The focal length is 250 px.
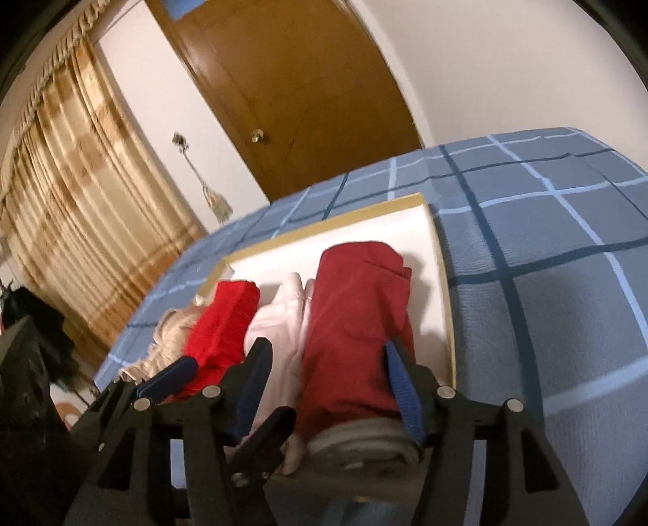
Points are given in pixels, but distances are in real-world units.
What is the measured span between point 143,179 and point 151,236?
0.379m

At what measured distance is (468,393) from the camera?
10.1 cm

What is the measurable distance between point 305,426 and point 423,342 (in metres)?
0.089

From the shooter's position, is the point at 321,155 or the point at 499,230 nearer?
the point at 499,230

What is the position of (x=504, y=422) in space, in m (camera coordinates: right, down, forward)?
(0.055, 0.044, 0.053)

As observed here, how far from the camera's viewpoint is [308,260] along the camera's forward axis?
11.10 inches

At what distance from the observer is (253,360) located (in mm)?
92

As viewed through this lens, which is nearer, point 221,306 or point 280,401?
point 280,401

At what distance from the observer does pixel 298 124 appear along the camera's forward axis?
3.567 feet

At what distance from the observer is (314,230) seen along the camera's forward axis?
1.009 feet

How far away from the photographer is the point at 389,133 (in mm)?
1133

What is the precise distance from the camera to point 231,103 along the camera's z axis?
0.975 metres

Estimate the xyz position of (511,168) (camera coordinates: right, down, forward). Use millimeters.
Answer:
(232, -140, 225)

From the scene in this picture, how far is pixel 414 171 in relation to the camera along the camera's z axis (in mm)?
338

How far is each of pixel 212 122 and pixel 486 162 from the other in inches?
51.45

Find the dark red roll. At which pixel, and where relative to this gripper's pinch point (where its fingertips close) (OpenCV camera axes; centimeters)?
[352,316], offset (1.2, -1.8, -0.2)

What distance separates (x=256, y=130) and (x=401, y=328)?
4.307 feet

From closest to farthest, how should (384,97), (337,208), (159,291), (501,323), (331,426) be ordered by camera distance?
1. (331,426)
2. (501,323)
3. (337,208)
4. (159,291)
5. (384,97)
